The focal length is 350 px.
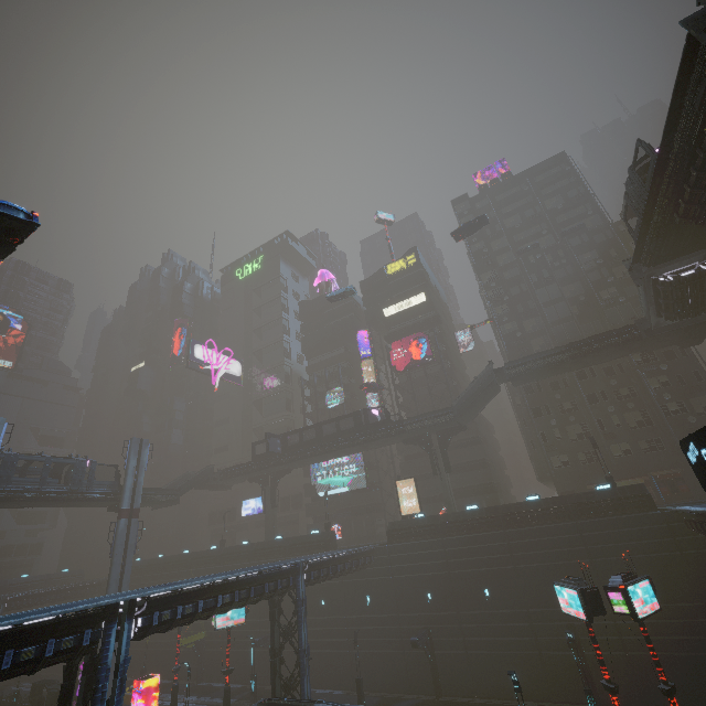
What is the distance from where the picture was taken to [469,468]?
47000mm

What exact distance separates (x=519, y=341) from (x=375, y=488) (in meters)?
29.7

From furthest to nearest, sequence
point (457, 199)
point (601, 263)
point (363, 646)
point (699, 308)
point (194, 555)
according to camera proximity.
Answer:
point (457, 199) → point (194, 555) → point (601, 263) → point (363, 646) → point (699, 308)

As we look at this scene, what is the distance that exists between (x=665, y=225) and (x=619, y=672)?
106 ft

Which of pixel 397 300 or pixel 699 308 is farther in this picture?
pixel 397 300

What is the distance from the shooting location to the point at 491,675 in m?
29.6

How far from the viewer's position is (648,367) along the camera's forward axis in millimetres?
38969

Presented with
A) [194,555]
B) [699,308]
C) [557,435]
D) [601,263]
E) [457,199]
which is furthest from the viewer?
[457,199]

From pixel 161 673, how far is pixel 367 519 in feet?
108

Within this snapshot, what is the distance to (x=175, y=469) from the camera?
3095 inches

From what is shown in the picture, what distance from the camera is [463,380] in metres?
60.2

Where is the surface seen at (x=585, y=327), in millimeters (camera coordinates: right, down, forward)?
(29807, -3328, 45312)

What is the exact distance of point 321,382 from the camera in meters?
64.0

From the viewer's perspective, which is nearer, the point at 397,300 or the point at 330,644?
the point at 330,644

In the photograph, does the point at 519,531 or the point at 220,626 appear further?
the point at 519,531

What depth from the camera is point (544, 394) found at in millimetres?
43531

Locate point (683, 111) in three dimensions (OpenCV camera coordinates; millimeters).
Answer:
(16335, -11917, 17453)

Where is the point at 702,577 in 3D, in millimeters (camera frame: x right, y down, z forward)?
(25360, 16306, 25641)

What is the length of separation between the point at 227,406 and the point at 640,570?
7267 centimetres

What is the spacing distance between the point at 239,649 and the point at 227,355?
2063 inches

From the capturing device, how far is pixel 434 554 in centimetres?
3469

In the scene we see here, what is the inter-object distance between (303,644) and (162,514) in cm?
6592

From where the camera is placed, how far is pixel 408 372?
53.1 meters
